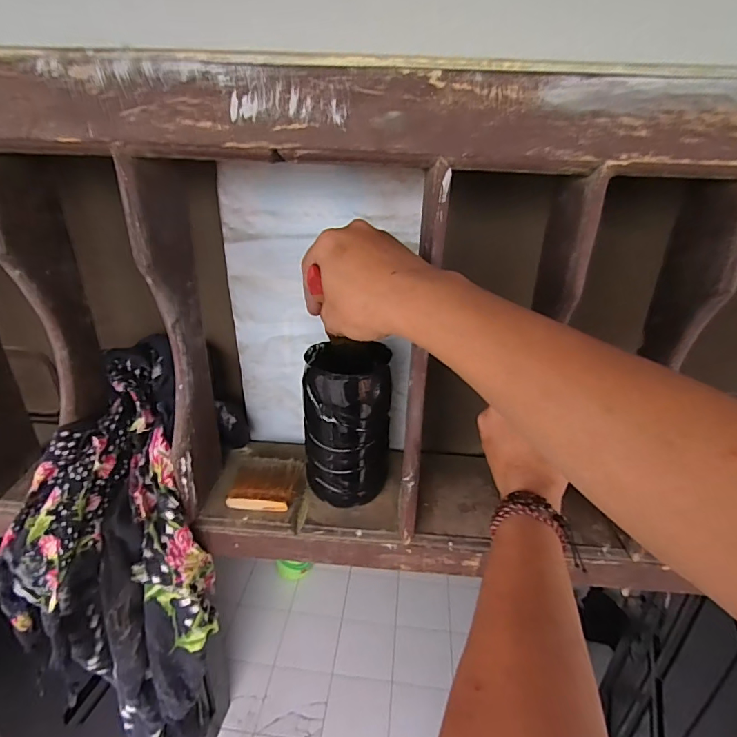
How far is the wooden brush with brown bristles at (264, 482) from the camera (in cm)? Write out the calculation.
Edges: (230, 486), (302, 486)
Physical size ≈ 7.3 cm
Apparent size = 302 − 230 = 72 px
Focal length ≈ 450 px
Distance from the camera = focal length × physical size / apparent size = 450 × 7.3 / 72 = 45.6 cm
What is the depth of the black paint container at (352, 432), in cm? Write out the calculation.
Edges: (347, 338), (347, 507)
Physical size ≈ 16.6 cm
Apparent size = 507 − 338 = 169 px
Distance from the camera = focal length × physical size / apparent size = 450 × 16.6 / 169 = 44.2 cm
